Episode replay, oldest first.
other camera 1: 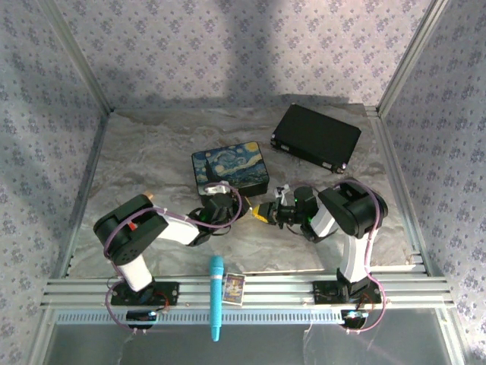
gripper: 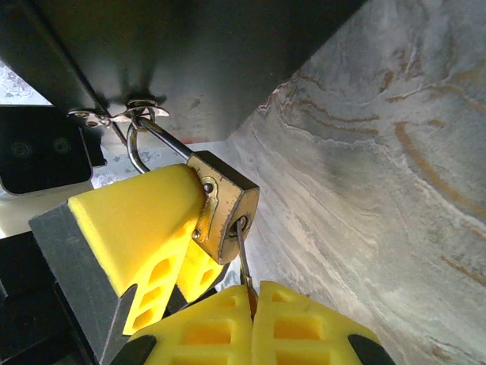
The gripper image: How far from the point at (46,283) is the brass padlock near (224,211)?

8.5 cm.

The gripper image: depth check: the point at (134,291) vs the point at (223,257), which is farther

The point at (223,257).

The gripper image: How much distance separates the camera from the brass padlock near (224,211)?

10.1 cm.

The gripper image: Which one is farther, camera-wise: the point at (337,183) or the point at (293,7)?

The point at (337,183).

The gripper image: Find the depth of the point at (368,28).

7.3 cm.

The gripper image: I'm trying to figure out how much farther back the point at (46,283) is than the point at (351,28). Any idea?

4.7 cm.

